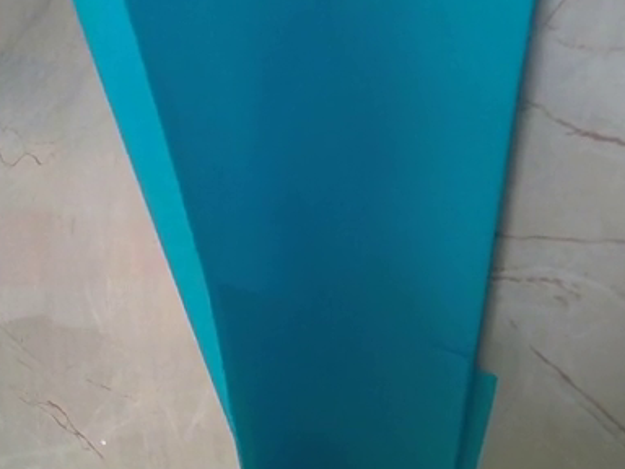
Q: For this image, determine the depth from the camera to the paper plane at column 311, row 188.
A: 87 mm
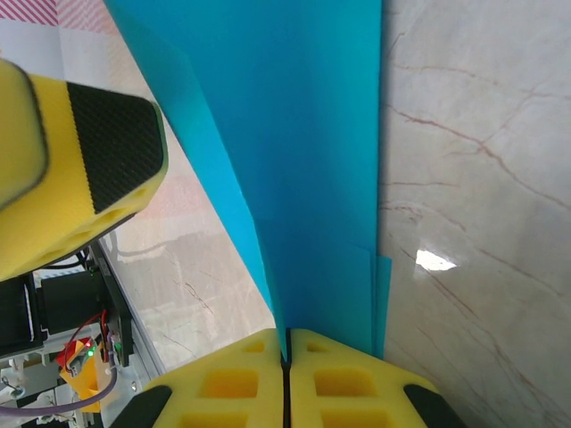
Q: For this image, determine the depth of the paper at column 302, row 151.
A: 83 mm
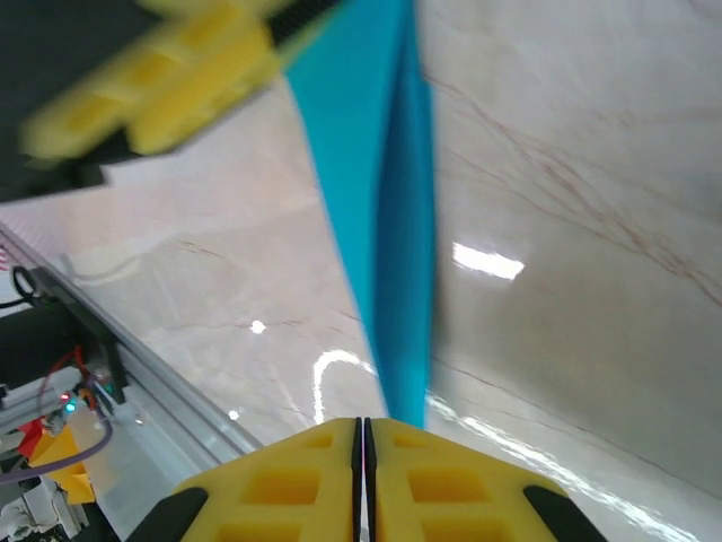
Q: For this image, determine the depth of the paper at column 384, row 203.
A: 107 mm
